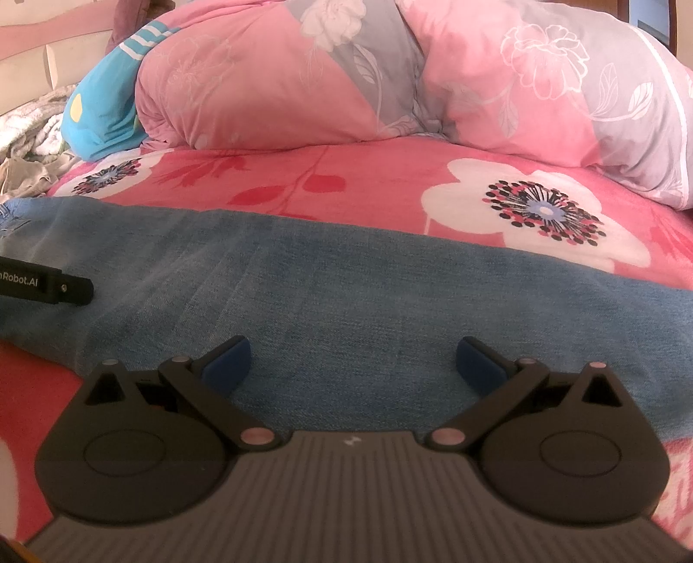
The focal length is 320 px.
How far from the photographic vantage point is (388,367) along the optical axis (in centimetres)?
14.1

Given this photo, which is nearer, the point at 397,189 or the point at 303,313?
the point at 303,313

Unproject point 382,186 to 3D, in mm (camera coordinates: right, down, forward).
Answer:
(29, -83, 317)

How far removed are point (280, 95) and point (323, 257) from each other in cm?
27.3

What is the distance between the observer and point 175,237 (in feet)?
0.698

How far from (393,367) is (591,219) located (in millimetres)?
285

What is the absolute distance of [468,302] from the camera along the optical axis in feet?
0.560

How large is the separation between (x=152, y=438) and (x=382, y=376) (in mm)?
104

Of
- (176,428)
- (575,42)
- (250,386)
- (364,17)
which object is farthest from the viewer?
(364,17)

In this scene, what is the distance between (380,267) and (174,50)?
1.438ft

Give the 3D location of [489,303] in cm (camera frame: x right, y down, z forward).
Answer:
(7.6, 1.9, 16.9)

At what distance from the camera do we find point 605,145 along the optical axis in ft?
0.996

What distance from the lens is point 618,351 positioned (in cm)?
13.0

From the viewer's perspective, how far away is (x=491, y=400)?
0.067 meters

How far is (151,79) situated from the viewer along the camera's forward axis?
351mm

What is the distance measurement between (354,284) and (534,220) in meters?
0.193

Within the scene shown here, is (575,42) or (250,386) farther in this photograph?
(575,42)

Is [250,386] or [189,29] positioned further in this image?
[189,29]

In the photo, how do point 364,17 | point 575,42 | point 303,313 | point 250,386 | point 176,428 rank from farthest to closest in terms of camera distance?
1. point 364,17
2. point 575,42
3. point 303,313
4. point 250,386
5. point 176,428

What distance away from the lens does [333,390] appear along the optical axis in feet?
0.431

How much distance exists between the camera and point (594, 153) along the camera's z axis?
329mm

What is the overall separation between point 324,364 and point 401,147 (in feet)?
1.113

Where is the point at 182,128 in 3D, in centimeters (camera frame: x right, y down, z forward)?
(-25.2, -20.9, 40.0)
